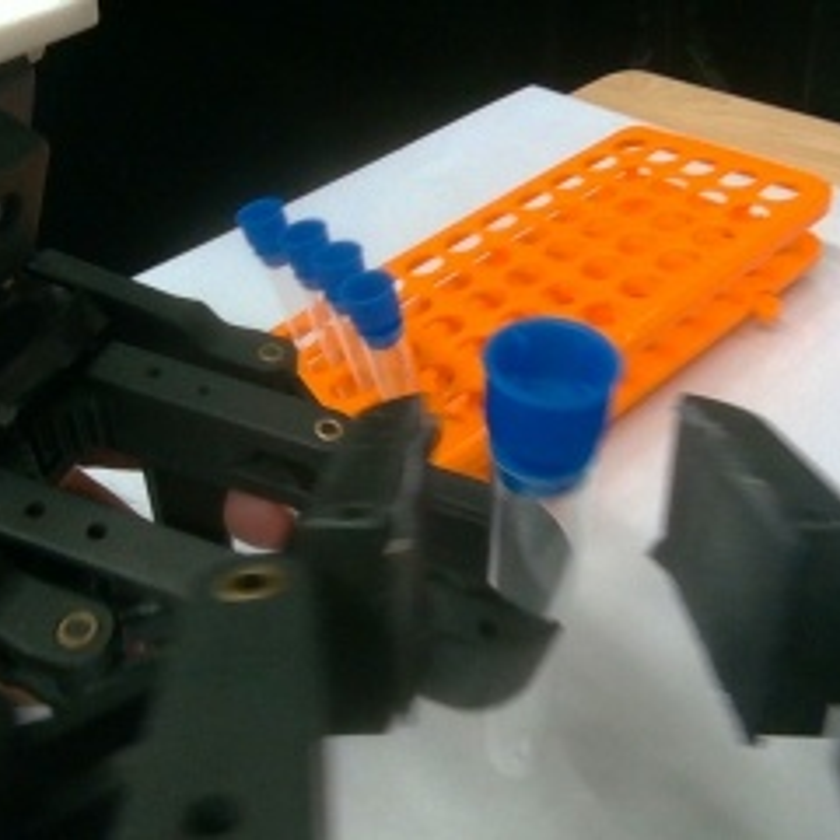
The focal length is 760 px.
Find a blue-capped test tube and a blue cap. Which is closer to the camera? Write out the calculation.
Blue-capped test tube: at (369, 299), depth ≈ 21.4 cm
Blue cap: at (551, 358), depth ≈ 9.4 cm
Comparison: 9.4 < 21.4
Closer: blue cap
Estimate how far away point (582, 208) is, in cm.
35.6
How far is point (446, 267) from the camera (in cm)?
34.1
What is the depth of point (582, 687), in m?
0.241
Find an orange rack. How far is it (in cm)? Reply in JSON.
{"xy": [649, 243], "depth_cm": 32.9}
